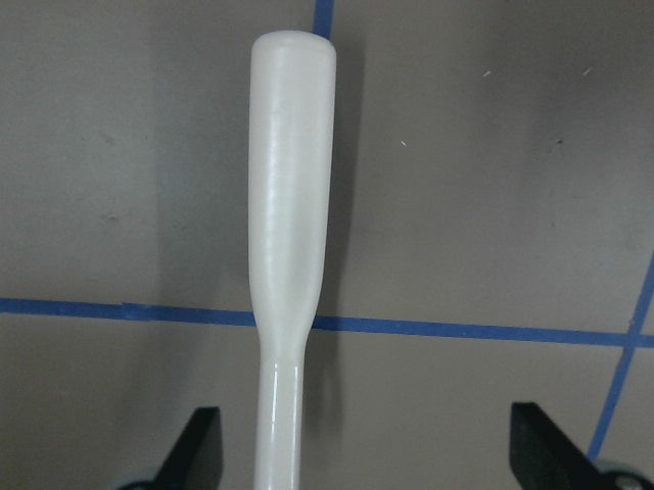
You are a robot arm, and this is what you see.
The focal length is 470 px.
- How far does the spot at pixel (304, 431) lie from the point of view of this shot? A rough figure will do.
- I'd say 13 in.
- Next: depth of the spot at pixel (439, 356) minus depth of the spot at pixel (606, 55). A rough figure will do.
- The spot at pixel (439, 356) sits 2 in further back.
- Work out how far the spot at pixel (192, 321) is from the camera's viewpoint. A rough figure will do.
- Depth: 12 in.
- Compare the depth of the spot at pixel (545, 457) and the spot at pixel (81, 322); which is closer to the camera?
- The spot at pixel (545, 457) is closer.
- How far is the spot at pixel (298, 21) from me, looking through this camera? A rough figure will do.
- Estimated at 10 in.
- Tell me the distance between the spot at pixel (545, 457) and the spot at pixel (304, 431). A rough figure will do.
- About 9 in apart.
